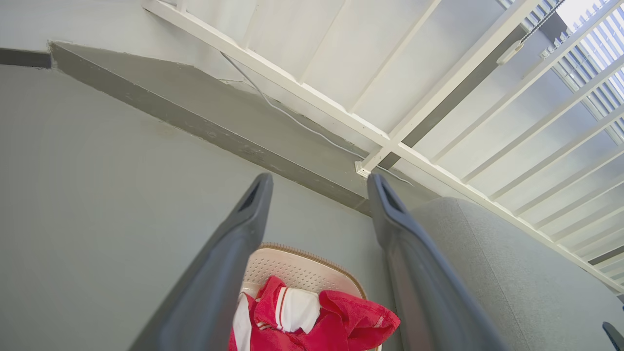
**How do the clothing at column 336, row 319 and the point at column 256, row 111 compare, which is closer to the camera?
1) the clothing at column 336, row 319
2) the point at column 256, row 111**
1

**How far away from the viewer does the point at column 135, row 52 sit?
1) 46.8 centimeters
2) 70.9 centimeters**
2

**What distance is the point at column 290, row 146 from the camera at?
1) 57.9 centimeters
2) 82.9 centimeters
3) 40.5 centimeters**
2

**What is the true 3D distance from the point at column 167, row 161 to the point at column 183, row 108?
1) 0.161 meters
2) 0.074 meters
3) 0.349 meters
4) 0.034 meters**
1

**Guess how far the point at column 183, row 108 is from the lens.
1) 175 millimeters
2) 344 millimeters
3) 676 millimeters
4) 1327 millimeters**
3

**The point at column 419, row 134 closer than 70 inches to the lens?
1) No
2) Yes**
2

